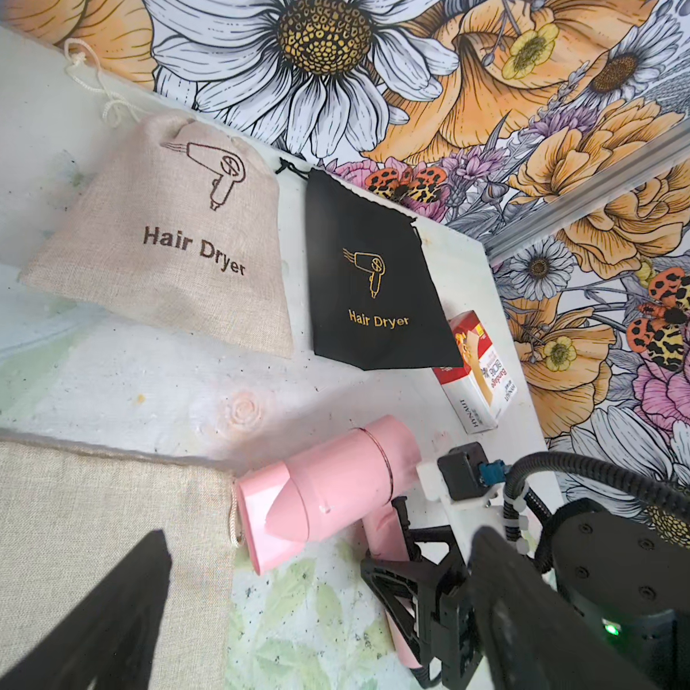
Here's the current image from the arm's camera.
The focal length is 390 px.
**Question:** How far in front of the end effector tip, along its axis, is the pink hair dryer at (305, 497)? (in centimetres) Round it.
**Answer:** 14

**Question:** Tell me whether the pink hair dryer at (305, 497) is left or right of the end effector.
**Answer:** left

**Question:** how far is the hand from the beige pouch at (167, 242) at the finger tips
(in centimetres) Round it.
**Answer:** 24

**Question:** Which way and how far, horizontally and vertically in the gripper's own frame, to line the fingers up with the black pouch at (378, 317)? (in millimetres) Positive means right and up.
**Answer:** [+68, -120]

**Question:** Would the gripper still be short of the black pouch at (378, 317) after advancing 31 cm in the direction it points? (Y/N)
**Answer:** Y.

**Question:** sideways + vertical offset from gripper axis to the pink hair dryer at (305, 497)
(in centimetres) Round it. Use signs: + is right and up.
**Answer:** [-2, -14]

